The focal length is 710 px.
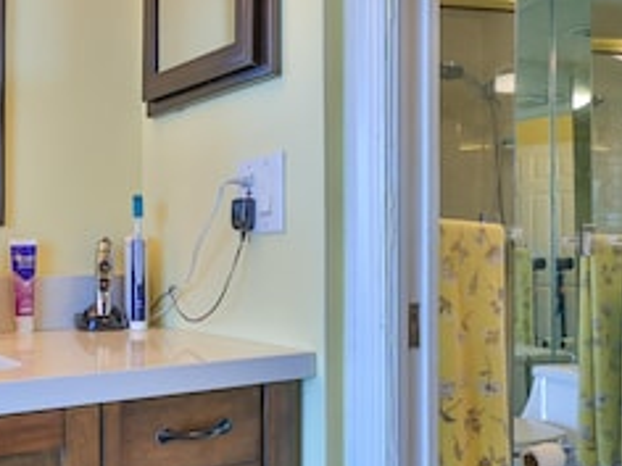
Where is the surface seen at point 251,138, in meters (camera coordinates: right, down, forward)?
(-0.11, -0.17, 1.27)

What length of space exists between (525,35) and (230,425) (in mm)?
2010

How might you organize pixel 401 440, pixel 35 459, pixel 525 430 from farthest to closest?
pixel 525 430, pixel 401 440, pixel 35 459

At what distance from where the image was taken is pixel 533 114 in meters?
2.64

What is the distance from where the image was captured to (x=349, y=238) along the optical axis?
1.11m

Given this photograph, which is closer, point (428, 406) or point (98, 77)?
point (428, 406)

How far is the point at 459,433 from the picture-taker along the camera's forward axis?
1561mm

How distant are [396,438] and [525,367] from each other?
59.6 inches

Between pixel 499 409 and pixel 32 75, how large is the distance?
123cm

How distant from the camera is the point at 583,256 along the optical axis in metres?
2.50

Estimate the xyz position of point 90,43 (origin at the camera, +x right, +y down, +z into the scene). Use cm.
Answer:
(-49, -41, 150)

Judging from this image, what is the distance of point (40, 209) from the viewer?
4.71ft

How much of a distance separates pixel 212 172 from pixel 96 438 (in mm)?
594

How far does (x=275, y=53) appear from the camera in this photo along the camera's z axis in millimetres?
1198

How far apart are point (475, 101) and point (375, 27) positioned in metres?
0.82

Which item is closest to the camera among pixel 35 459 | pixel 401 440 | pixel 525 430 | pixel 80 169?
pixel 35 459

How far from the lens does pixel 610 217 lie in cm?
260

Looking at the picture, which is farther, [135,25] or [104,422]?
[135,25]

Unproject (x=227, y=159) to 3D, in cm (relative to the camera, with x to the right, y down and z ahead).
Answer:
(-16, -14, 132)

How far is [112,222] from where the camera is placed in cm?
152

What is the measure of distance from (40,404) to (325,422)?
45cm

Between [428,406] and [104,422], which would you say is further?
[428,406]

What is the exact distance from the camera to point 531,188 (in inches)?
102
